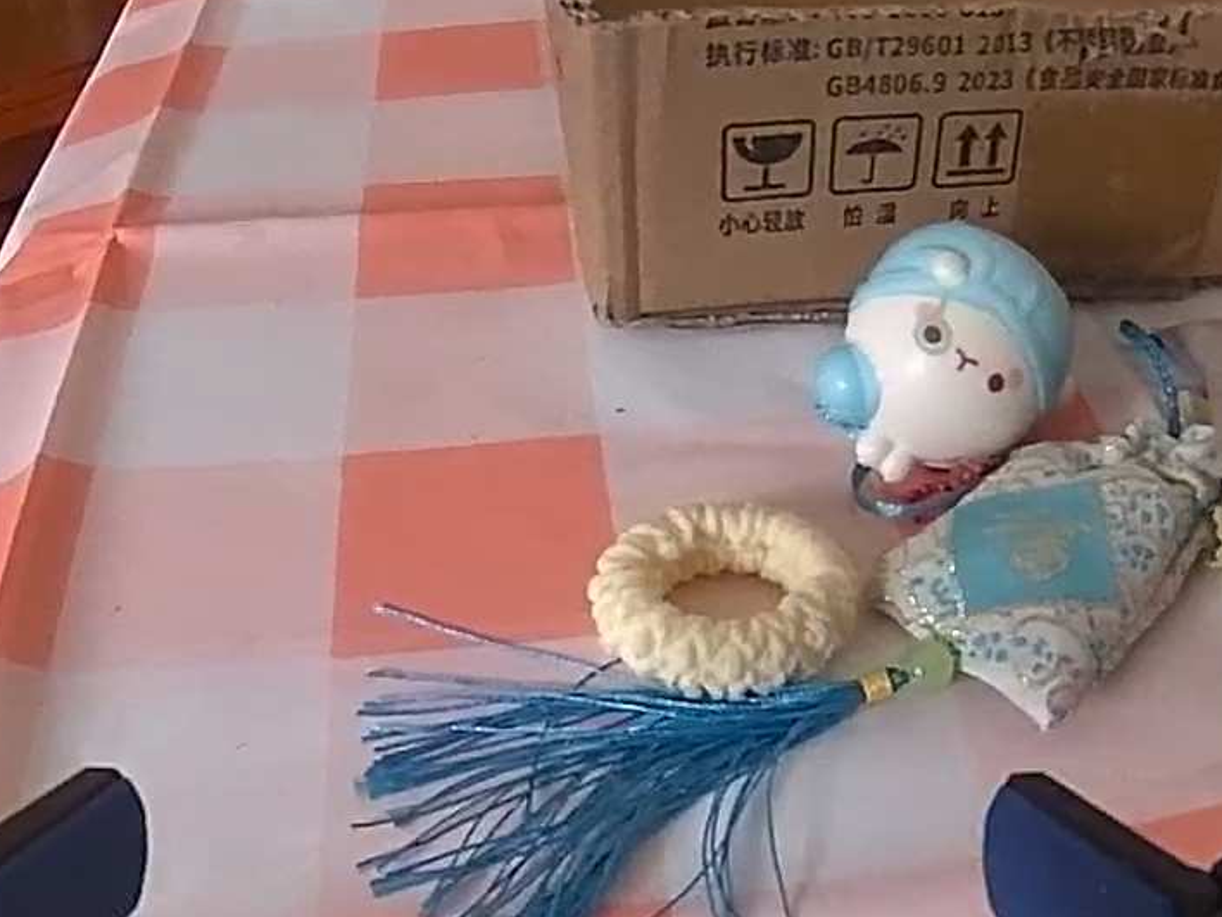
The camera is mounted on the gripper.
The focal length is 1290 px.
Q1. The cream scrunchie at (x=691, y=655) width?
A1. 48mm

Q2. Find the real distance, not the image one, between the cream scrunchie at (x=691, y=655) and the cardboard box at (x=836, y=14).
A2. 132mm

